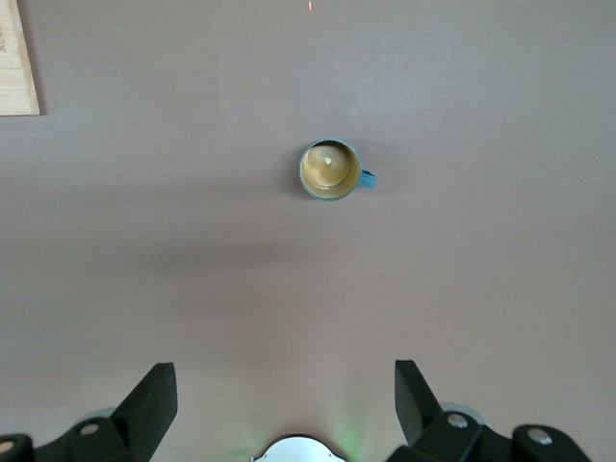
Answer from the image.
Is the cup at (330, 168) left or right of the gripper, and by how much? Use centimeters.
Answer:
4.6 right
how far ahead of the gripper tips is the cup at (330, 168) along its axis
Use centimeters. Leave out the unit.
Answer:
43.0
